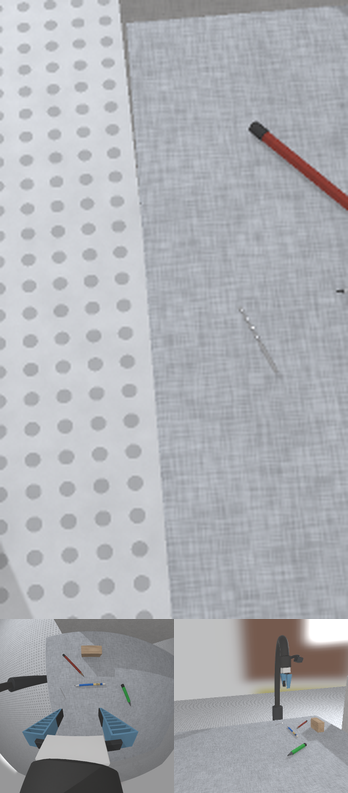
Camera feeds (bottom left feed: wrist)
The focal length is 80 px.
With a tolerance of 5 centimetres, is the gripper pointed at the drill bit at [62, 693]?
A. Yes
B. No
B
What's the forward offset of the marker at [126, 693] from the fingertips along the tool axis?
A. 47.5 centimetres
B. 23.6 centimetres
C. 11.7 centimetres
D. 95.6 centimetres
B
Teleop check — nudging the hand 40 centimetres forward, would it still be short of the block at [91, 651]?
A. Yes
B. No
B
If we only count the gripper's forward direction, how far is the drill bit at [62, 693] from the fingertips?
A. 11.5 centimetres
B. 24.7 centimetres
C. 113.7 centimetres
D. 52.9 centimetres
B
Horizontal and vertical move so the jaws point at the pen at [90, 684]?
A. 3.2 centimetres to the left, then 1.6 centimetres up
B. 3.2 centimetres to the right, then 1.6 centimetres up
B
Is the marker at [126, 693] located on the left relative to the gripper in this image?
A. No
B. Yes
A
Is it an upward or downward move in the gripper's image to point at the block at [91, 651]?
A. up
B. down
A
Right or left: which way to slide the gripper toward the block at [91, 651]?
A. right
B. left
A
